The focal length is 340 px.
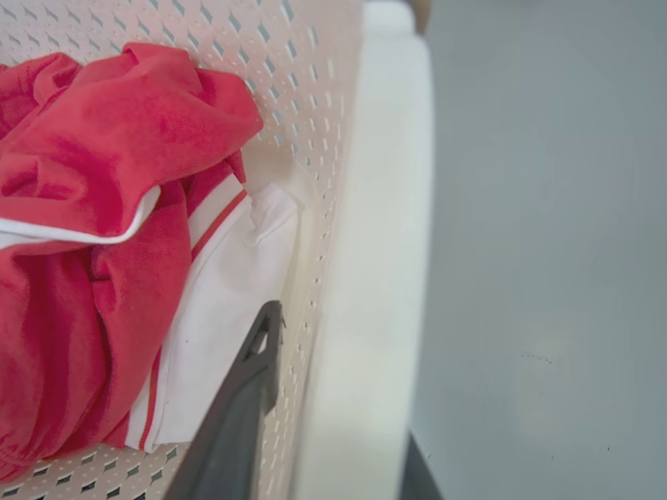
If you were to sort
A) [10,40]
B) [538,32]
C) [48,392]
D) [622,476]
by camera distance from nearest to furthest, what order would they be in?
1. [48,392]
2. [10,40]
3. [622,476]
4. [538,32]

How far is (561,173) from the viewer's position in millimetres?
228

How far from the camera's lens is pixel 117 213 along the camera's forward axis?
111mm

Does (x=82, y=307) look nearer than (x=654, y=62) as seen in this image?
Yes

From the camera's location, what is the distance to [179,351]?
15.9 centimetres

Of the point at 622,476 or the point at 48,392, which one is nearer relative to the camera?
the point at 48,392

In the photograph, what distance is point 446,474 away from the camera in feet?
0.651

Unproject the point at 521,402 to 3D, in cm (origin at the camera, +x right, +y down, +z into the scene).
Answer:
(11.1, 9.0, 20.5)

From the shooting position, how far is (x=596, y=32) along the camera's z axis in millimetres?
244

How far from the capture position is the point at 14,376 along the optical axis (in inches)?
4.28

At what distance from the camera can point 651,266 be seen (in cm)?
21.7

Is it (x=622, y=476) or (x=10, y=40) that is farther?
(x=622, y=476)

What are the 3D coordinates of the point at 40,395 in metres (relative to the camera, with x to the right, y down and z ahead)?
(-0.115, 0.057, 0.118)

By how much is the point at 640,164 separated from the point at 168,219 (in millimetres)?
276

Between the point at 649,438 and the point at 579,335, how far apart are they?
0.071m

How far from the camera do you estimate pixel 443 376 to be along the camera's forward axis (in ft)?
0.681

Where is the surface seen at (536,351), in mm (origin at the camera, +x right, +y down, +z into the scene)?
(120, 60, 210)

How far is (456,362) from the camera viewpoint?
0.686ft

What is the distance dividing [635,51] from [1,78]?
38.2 cm

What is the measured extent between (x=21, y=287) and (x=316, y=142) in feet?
0.449

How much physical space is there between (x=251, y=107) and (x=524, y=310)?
0.627 ft

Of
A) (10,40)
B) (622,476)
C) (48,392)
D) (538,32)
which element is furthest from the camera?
(538,32)

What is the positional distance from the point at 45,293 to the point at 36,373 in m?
0.032
